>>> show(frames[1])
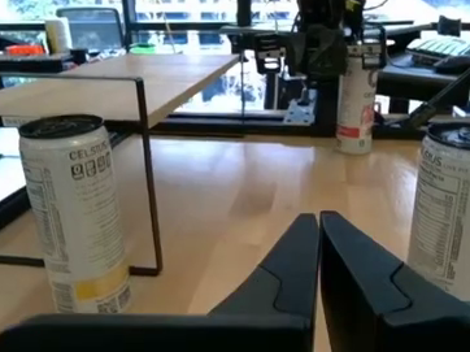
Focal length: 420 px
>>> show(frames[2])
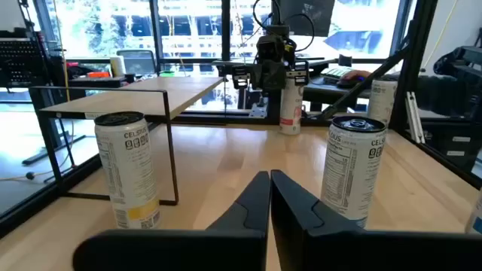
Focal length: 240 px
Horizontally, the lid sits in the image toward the left.
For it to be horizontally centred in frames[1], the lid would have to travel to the right.
